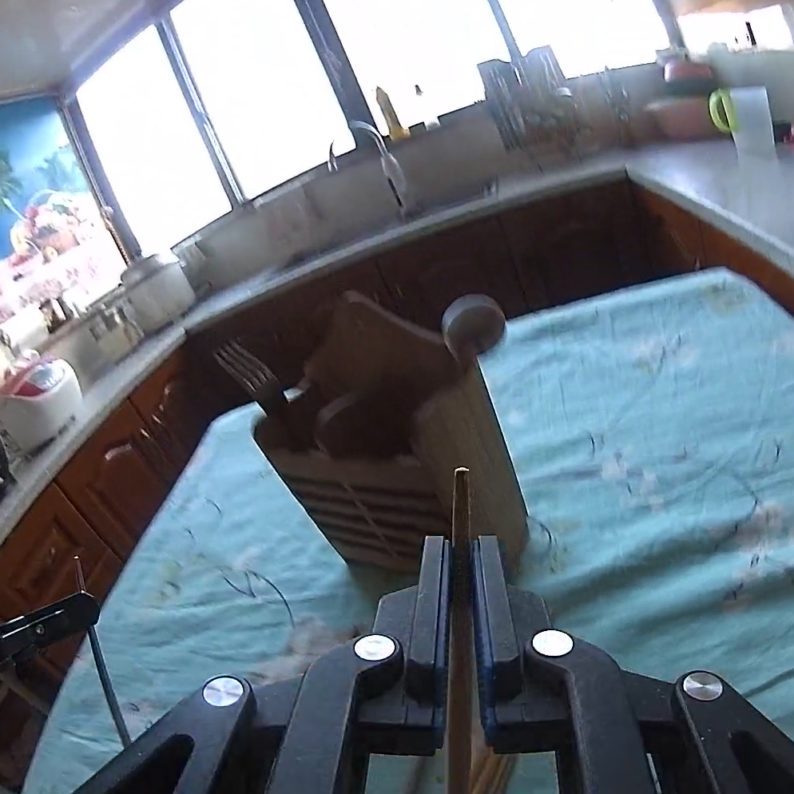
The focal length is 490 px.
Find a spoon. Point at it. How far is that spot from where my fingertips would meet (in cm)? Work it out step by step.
Where the fingertips would meet: at (458, 558), depth ≈ 12.9 cm
Spoon: at (474, 327), depth ≈ 27.0 cm
Forward = object depth - fingertip depth = 27.0 - 12.9 = 14.1 cm
Right of the fingertips ≈ 1.0 cm
Down from the fingertips ≈ -8.9 cm
Distance = √(forward² + right² + down²) = √(14.1² + 1.0² + (-8.9)²) = 16.7 cm
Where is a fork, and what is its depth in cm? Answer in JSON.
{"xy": [253, 371], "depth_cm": 31.8}
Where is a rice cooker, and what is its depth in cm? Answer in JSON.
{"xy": [37, 395], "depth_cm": 94.8}
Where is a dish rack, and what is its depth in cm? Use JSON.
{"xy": [525, 99], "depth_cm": 128.2}
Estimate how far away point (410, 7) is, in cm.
139.1
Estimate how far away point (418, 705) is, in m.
0.068
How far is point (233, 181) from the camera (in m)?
1.827
